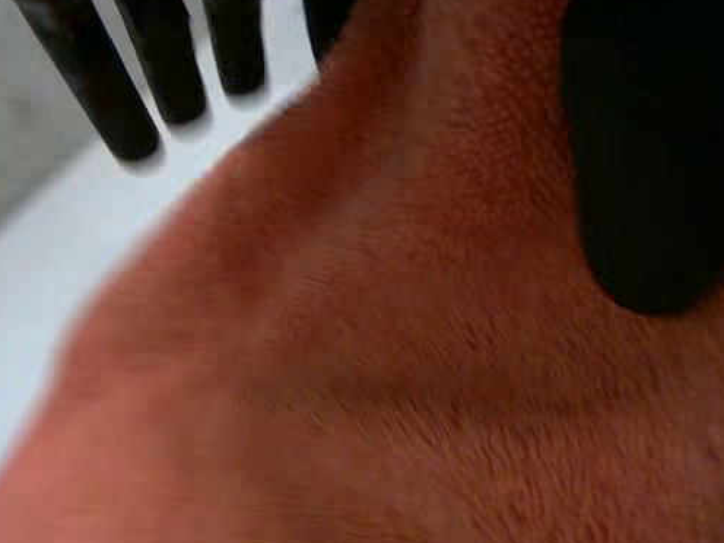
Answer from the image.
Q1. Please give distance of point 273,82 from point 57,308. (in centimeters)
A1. 25.3

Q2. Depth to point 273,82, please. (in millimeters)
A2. 484

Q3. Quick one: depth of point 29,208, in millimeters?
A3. 559

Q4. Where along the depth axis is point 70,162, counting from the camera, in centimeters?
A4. 60.5

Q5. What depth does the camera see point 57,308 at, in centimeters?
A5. 36.7

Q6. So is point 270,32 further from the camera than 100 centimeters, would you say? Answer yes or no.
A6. No

